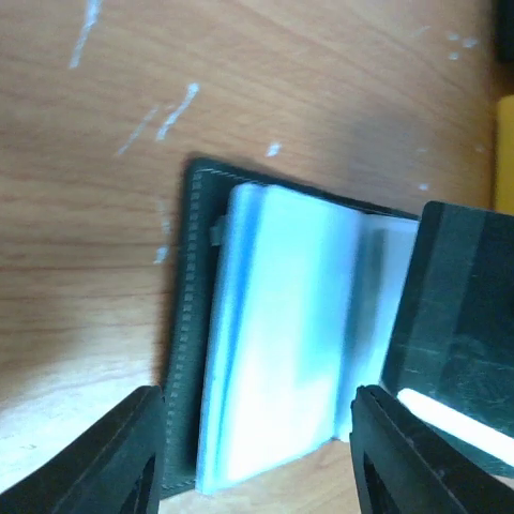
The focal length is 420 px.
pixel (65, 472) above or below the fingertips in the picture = Below
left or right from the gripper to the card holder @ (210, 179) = Left
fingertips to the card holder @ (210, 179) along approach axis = 5.2 cm
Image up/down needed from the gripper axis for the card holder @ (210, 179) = Up
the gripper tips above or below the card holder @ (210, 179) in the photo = Below
